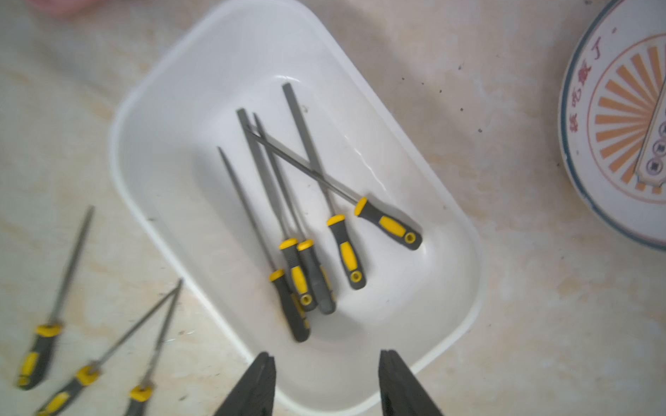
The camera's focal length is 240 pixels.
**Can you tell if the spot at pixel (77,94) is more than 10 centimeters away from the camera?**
Yes

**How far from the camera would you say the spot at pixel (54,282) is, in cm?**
Around 22.2 centimeters

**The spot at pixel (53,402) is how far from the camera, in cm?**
Around 20.9 centimeters

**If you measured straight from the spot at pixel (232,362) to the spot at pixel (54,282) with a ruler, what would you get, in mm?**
Around 188 millimeters

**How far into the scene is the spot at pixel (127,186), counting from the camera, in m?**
Around 0.149 meters

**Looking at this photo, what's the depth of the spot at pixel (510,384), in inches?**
Around 8.2 inches

